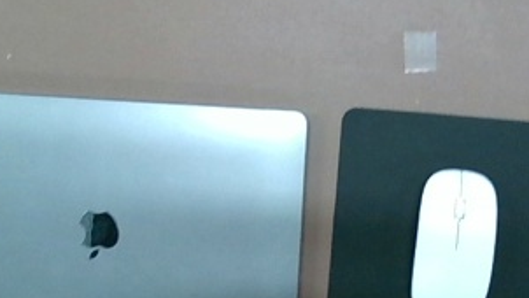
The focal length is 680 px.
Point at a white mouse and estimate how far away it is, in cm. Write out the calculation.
Location: (456, 237)
Edge pixels: (417, 240), (494, 249)
Span in the image = √((494 - 417)² + (249 - 240)²) = 78 px
Real span ≈ 5.9 cm
Depth = focal length × real span / span in the image = 680 × 5.9 / 78 = 51.4 cm
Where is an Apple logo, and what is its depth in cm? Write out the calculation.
Location: (102, 232)
Edge pixels: (88, 211), (107, 248)
Span in the image = √((107 - 88)² + (248 - 211)²) = 42 px
Real span ≈ 3.2 cm
Depth = focal length × real span / span in the image = 680 × 3.2 / 42 = 51.8 cm
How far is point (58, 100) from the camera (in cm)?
51.1
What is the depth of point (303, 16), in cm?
51.1
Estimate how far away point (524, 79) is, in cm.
51.0
